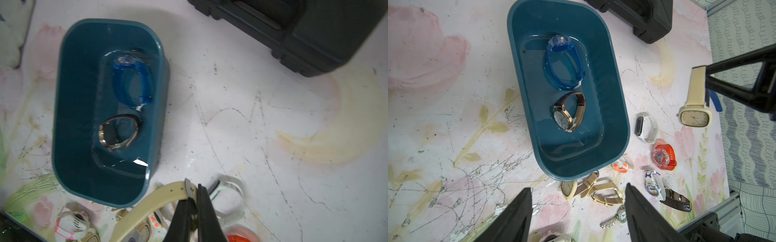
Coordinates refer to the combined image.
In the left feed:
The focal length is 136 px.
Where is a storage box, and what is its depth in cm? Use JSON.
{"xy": [63, 125], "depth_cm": 21.5}
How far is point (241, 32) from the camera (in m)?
0.217
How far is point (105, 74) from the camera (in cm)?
25.8
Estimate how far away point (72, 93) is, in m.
0.220
